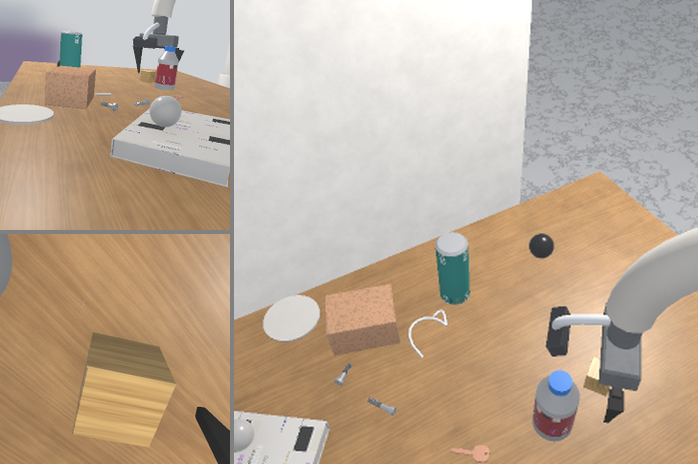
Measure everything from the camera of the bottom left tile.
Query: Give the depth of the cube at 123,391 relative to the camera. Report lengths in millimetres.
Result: 91 mm.
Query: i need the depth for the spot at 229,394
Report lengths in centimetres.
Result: 13.6 cm.
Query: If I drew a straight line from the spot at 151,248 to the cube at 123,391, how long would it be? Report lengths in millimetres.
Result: 63 mm.
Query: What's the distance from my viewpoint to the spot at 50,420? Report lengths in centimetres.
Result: 14.3 cm.
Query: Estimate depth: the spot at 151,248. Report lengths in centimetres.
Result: 10.1 cm.
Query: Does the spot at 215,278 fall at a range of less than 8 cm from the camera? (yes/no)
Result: No.
